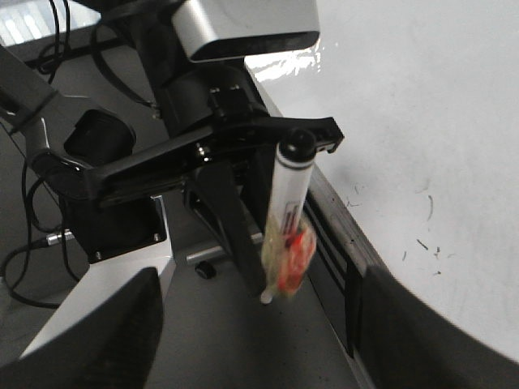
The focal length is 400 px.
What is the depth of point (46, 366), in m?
0.069
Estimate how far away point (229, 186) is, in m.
0.197
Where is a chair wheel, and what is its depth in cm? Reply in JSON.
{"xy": [204, 269], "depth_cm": 129.5}
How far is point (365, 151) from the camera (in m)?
0.342
